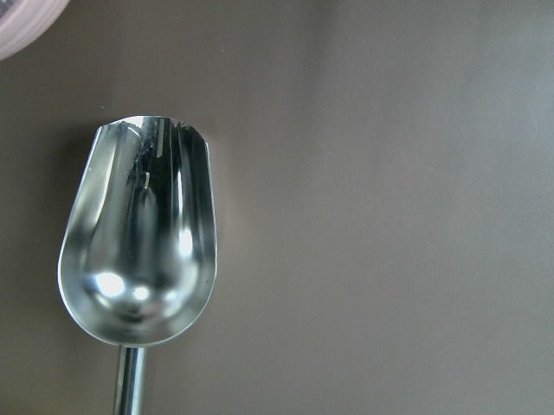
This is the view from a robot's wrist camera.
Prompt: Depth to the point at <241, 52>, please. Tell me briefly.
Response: Seen from the camera, the point at <241, 52> lies at a depth of 269 millimetres.

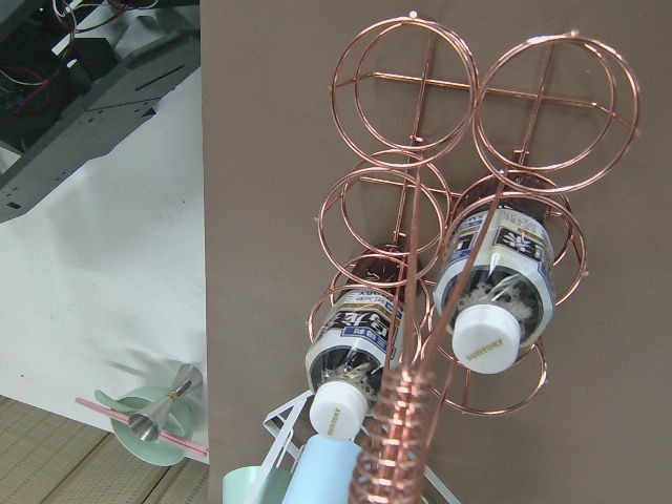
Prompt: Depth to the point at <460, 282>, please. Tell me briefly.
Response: Seen from the camera, the point at <460, 282> lies at a depth of 267 millimetres.

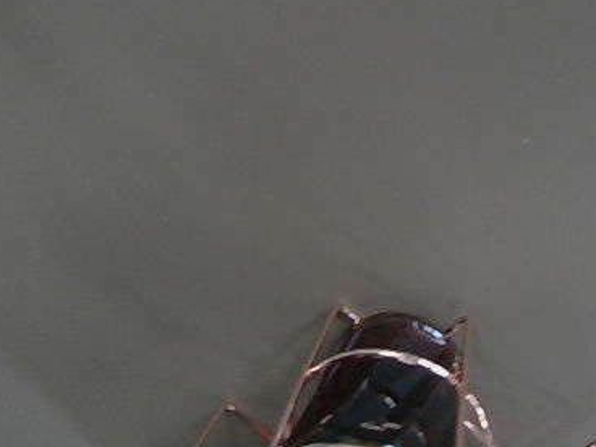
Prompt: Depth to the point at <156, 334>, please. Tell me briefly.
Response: Seen from the camera, the point at <156, 334> lies at a depth of 390 millimetres.

